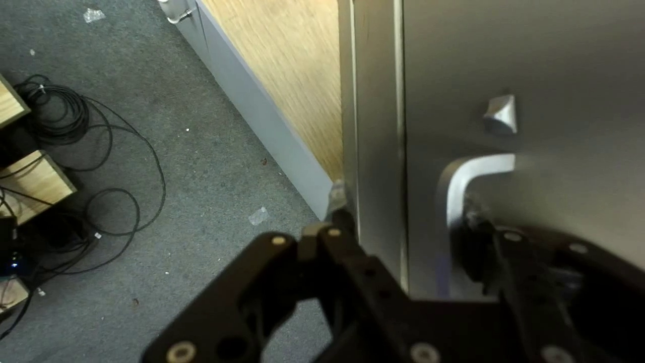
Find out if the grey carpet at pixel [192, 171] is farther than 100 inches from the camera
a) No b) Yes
a
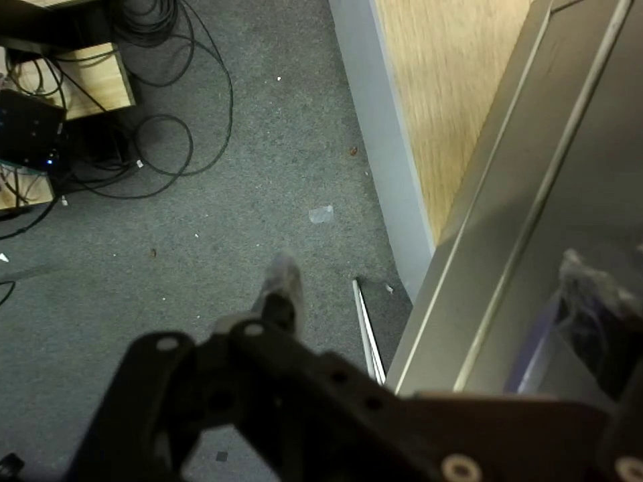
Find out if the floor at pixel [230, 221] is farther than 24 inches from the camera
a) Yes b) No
a
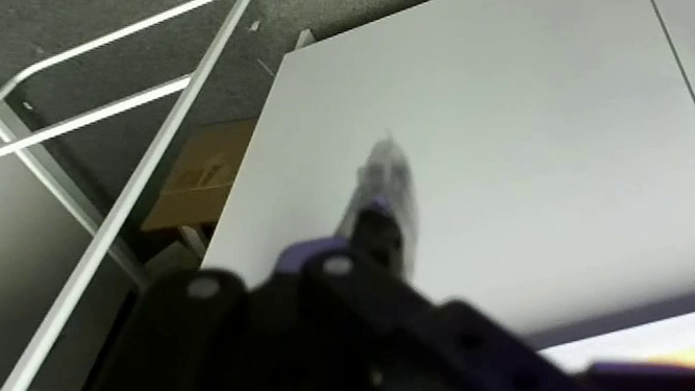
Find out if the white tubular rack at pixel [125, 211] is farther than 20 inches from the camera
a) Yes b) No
a
